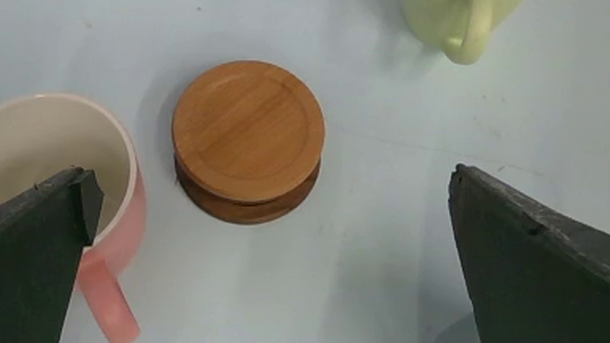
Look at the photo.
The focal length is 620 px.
Operator: With the picture turned half a revolution, where would the pink mug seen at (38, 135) lie relative to the gripper, left or right?
Robot: Right.
Operator: A hand reaching in from which edge of the photo is less likely to knock the pink mug, left or right?
Robot: Right.
